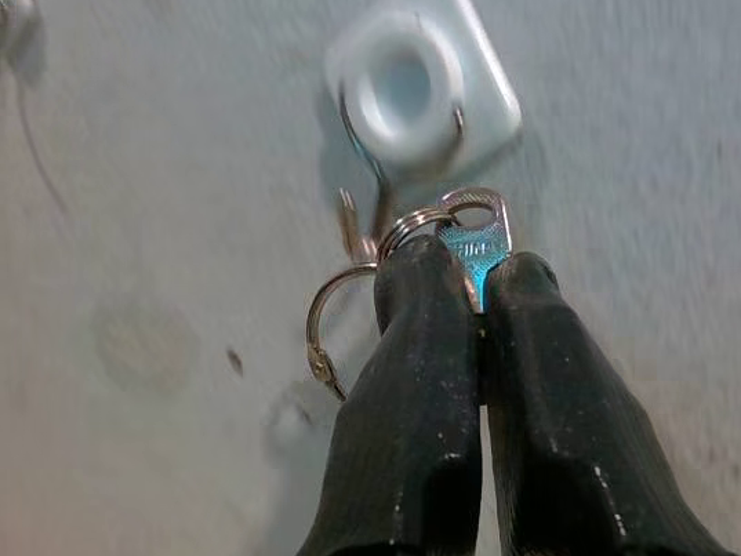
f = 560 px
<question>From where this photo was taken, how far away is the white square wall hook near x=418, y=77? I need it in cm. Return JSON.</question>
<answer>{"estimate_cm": 12.7}</answer>
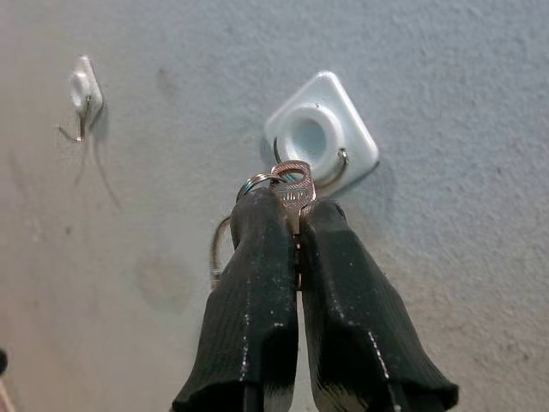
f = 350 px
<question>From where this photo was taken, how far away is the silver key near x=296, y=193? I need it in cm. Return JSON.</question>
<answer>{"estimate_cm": 12.3}</answer>
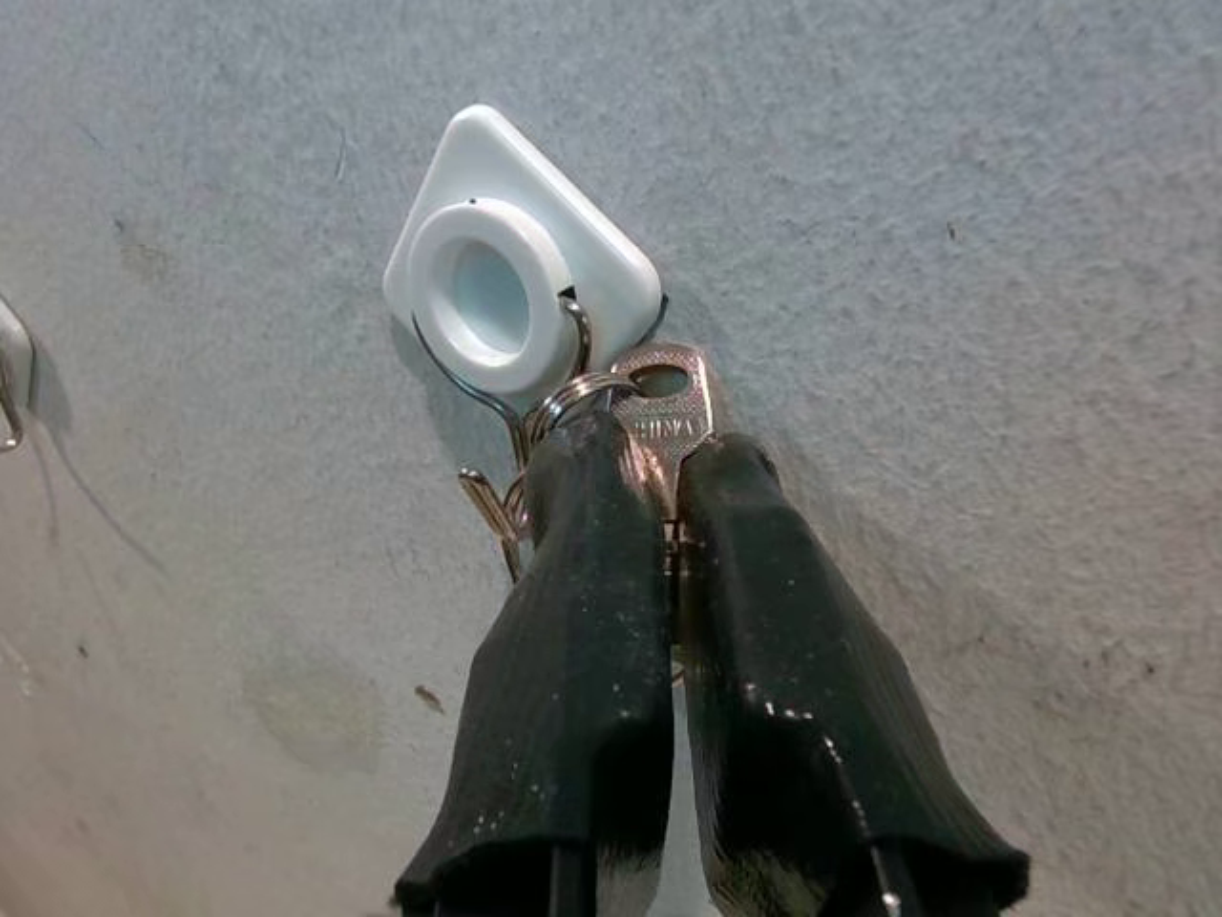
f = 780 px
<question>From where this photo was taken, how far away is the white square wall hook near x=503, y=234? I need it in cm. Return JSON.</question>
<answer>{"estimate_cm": 11.6}</answer>
